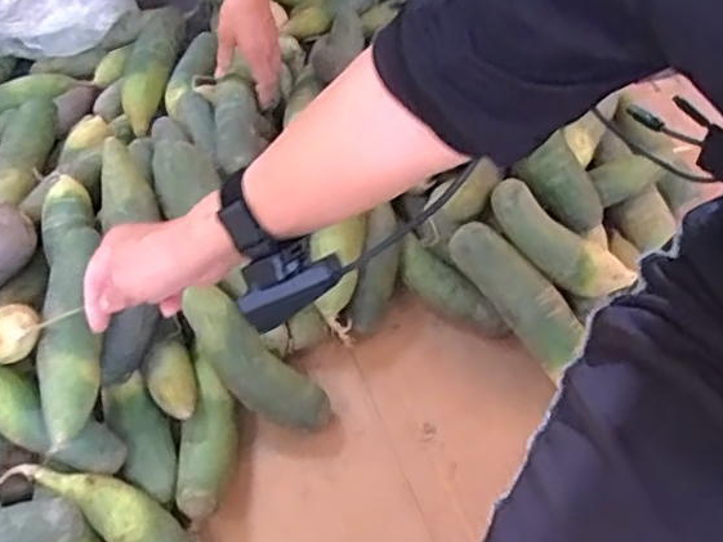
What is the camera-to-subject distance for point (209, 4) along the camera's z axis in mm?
1156

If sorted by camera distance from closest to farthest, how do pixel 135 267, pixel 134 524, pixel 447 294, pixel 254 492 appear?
pixel 135 267
pixel 134 524
pixel 254 492
pixel 447 294

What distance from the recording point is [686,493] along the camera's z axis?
12.46 inches

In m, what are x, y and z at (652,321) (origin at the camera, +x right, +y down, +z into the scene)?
(0.148, 0.025, 0.394)

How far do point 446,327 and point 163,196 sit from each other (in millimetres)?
366

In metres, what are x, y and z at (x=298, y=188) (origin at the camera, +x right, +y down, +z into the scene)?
(-0.039, -0.050, 0.449)

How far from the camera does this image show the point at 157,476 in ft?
2.410

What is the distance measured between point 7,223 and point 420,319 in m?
0.474

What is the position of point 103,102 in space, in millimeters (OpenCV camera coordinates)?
(-365, -239, 1023)

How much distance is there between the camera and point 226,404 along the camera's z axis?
2.512 feet

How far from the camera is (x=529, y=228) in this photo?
848mm

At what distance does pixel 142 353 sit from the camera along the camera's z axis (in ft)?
2.455

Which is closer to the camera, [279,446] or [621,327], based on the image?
[621,327]

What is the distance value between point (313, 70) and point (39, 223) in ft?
1.345

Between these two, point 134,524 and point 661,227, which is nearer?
point 134,524

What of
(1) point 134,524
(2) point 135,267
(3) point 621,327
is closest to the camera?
(3) point 621,327

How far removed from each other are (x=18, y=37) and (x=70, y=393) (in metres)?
0.678

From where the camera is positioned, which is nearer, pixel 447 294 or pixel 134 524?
pixel 134 524

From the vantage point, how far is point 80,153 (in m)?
0.885

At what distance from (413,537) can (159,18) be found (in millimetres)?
817

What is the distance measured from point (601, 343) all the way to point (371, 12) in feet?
2.876

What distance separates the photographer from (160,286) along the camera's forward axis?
1.686ft

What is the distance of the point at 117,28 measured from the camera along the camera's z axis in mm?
1100
